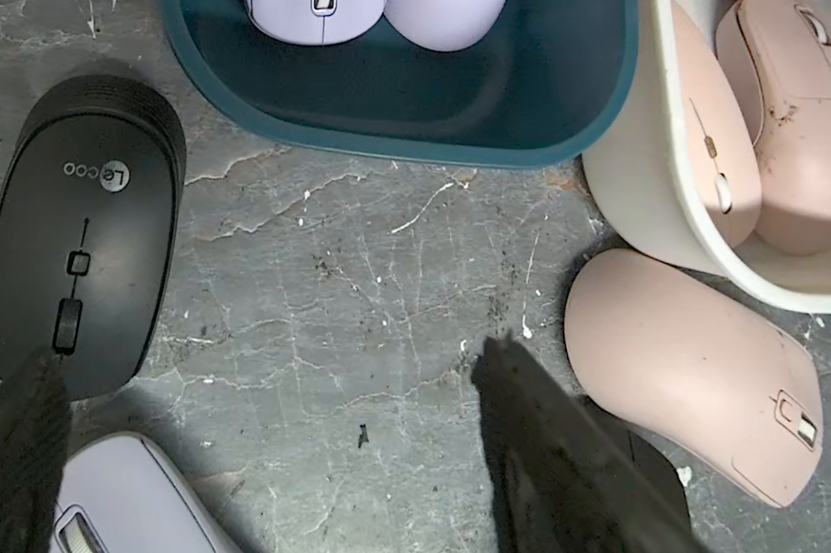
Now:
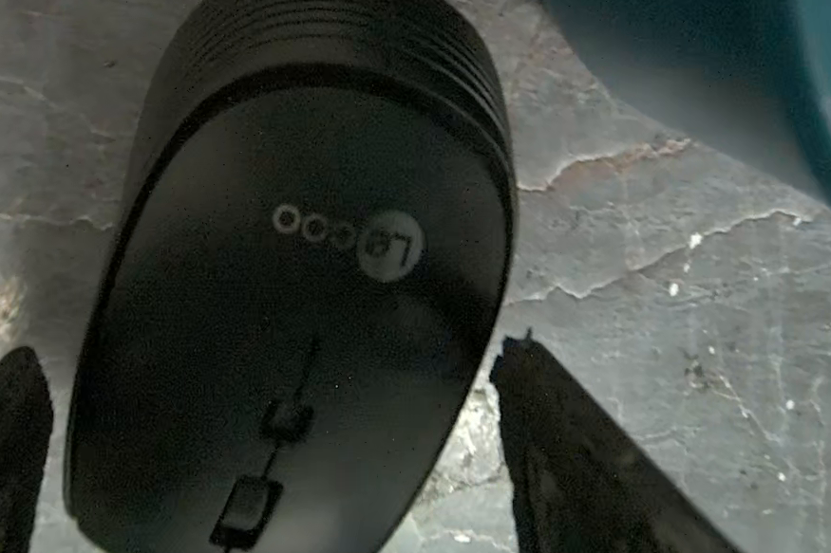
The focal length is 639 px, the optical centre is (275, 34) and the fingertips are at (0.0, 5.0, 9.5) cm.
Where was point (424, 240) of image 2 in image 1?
[129, 172]
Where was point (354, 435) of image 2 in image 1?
[112, 269]
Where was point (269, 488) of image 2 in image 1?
[76, 305]
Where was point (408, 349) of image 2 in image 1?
[128, 218]
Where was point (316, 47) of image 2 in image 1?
[83, 105]
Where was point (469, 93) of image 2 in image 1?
[158, 121]
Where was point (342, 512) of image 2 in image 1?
[114, 319]
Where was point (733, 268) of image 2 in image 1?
[330, 207]
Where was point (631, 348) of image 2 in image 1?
[284, 257]
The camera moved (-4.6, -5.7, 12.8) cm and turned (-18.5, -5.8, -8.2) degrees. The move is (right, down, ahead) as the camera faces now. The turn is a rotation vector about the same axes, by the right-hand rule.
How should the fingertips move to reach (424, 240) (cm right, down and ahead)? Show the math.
In image 1: (129, 172)
Lens distortion: small
Corrected for the turn = (129, 172) rotated by (18.5, 5.8, 8.2) degrees = (194, -54)
Parallax in y = -54 − 240 = -294 px
Pixels from centre = -54 − 34 = -88 px
Depth = (focal length × move down − pixels from centre × move ahead) ÷ parallax = (639 × (-5.7) − (-88) × 12.8) ÷ (-294) = (-3642.3 − (-1126.4)) ÷ (-294) = -2515.9 ÷ (-294) = 8.6 cm
Right of the camera ≈ 2.0 cm
Down from the camera ≈ 2.6 cm
Offset = (right, down, depth) − fingertips = (2.0, 2.6, 8.6) − (0.0, 5.0, 9.5) = (2.0, -2.4, -0.9) cm
Between the fingers? no
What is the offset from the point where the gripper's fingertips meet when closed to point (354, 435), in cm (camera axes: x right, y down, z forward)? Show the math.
In image 1: (112, 269)
Lens distortion: small
Corrected for the turn = (112, 269) rotated by (18.5, 5.8, 8.2) degrees = (172, 32)
Parallax in y = 32 − 435 = -403 px
Pixels from centre = 32 − 34 = -2 px
Depth = (focal length × move down − pixels from centre × move ahead) ÷ parallax = (639 × (-5.7) − (-2) × 12.8) ÷ (-403) = (-3642.3 − (-25.6)) ÷ (-403) = -3616.7 ÷ (-403) = 9.0 cm
Right of the camera ≈ 1.1 cm
Down from the camera ≈ 5.3 cm
Offset = (right, down, depth) − fingertips = (1.1, 5.3, 9.0) − (0.0, 5.0, 9.5) = (1.1, 0.3, -0.5) cm
Between the fingers? yes
